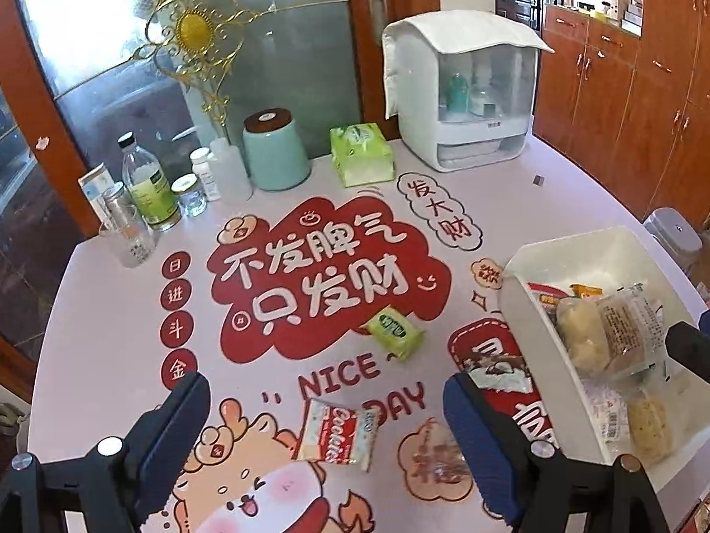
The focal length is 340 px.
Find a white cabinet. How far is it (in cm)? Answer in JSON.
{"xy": [462, 92], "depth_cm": 49.1}
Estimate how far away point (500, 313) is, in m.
0.401
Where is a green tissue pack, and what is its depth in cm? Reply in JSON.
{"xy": [361, 156], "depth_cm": 56.8}
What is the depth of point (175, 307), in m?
0.484
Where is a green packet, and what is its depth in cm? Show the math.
Pixel: (393, 331)
Edges: (377, 313), (415, 351)
Size in the image = sqrt((415 - 377)^2 + (351 - 313)^2) = 54 px
True size ≈ 6.5 cm
Depth = focal length * true size / size in the image = 340 * 6.5 / 54 = 40.9 cm
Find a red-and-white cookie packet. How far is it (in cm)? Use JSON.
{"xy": [337, 433], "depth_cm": 32.5}
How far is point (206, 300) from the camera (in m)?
0.485
